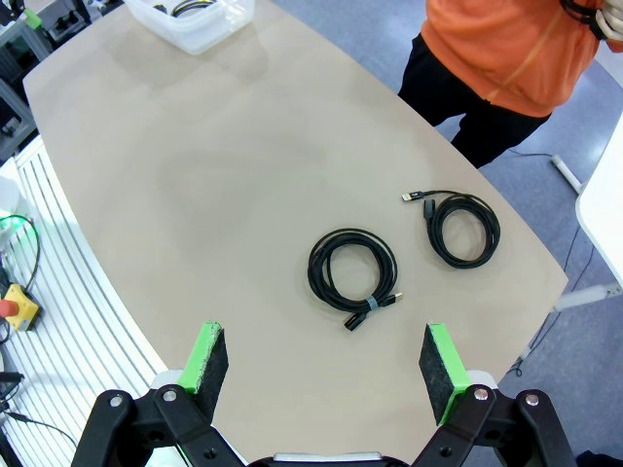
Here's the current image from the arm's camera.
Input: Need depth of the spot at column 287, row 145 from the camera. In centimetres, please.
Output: Depth: 57.3cm.
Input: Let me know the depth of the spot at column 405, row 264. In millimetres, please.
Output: Its depth is about 524mm.
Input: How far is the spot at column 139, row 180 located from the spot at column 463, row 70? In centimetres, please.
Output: approx 67.7cm
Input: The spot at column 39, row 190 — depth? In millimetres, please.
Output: I'd say 697mm.
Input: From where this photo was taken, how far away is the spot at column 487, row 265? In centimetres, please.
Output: About 52.8cm.
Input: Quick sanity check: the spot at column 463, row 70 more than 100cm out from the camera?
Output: no
